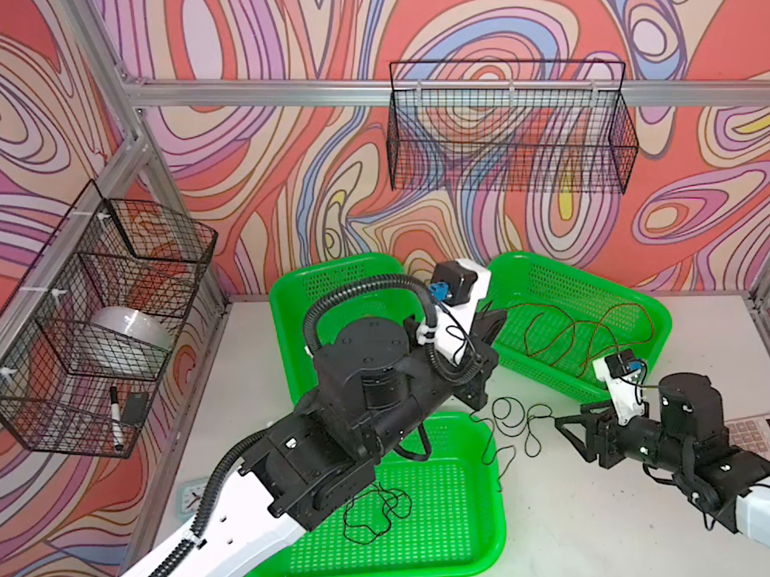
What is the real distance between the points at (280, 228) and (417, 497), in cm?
60.8
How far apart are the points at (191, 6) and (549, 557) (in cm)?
98.4
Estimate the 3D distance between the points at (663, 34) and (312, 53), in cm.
55.7
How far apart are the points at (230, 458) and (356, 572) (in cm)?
48.0
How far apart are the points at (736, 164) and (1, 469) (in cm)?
123.3
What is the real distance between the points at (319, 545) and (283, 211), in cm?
63.5
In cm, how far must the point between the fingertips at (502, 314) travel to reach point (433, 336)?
13.0
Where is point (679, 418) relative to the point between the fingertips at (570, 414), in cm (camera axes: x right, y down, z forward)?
9.3, -1.5, -17.8
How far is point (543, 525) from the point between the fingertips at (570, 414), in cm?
20.3
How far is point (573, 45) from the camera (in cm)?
90.5
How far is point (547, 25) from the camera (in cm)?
88.3
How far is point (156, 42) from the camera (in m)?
0.87
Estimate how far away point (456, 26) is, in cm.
88.2
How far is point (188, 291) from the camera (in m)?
0.81
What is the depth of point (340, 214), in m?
1.13
